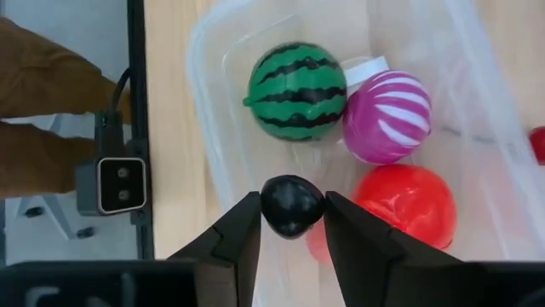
To fit around the green striped ball at <295, 101>, the fingers should spread 5.7 centimeters.
